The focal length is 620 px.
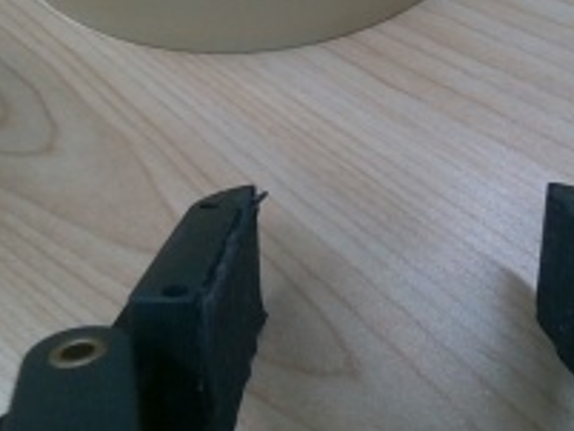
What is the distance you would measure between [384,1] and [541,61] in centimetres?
3.8

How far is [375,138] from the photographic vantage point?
12.6cm

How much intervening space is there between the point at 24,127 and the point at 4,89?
12 millimetres

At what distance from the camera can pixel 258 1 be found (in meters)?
0.127

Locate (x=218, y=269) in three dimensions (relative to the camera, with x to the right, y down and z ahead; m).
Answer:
(-0.007, 0.006, 0.071)

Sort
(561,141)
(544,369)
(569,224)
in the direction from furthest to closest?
(561,141) → (544,369) → (569,224)

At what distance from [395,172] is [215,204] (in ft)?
0.154

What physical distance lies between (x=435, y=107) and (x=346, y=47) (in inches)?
1.00

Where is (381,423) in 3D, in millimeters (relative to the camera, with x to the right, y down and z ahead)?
(15, 33, 99)

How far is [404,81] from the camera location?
133 millimetres

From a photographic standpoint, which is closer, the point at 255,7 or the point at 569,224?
the point at 569,224

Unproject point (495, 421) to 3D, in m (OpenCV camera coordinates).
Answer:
(0.033, 0.033, 0.098)

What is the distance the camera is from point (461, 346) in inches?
4.09

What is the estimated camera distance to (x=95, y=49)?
14.4 centimetres

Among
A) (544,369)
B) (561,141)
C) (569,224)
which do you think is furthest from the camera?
(561,141)

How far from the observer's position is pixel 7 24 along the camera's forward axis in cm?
15.1

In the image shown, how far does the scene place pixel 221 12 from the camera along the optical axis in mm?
129

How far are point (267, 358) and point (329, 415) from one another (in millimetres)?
14

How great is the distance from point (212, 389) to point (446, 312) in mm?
54

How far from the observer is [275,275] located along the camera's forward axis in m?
0.114

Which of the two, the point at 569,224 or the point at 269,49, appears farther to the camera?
the point at 269,49

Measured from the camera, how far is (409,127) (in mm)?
127

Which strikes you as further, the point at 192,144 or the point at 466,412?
the point at 192,144
